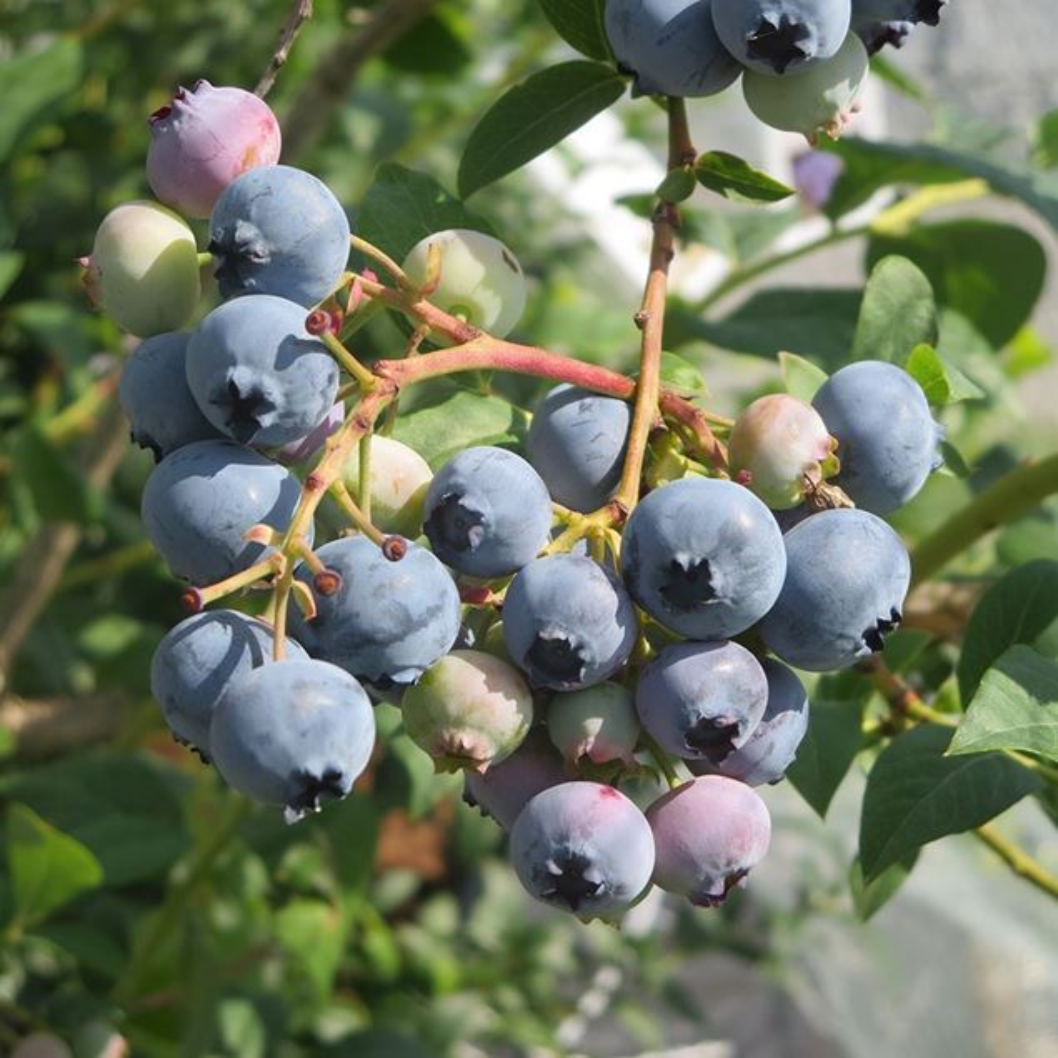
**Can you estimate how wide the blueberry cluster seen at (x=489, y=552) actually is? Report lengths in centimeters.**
7.7 cm

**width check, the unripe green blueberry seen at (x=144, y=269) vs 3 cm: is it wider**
No

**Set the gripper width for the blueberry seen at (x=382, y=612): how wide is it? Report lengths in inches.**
0.6 in

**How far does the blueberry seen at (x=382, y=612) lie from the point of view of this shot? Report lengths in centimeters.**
22.1 cm

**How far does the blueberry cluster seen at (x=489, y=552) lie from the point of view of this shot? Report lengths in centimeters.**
22.8 cm

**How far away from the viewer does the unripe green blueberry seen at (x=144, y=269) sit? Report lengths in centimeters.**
24.0 cm

